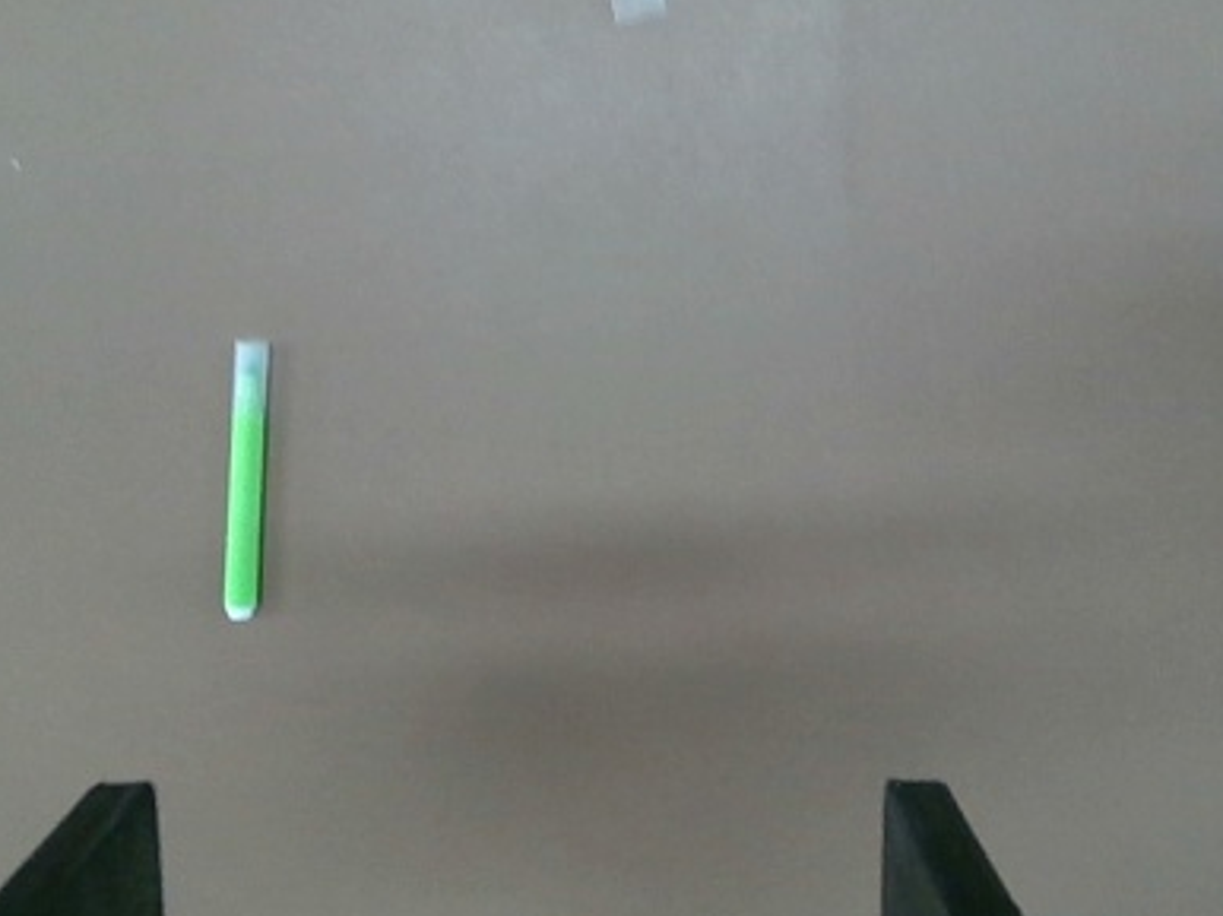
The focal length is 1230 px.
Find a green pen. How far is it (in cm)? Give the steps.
Position in the image: (251, 353)
Edges: (241, 619), (251, 341)
Size in pixels = sqrt((251 - 241)^2 + (619 - 341)^2) = 278 px
Physical size: about 13.4 cm
Distance from the camera = focal length * physical size / size in pixels = 1230 * 13.4 / 278 = 59.3 cm
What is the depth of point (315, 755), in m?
0.596
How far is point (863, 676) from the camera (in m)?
0.579
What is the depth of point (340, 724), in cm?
59.4
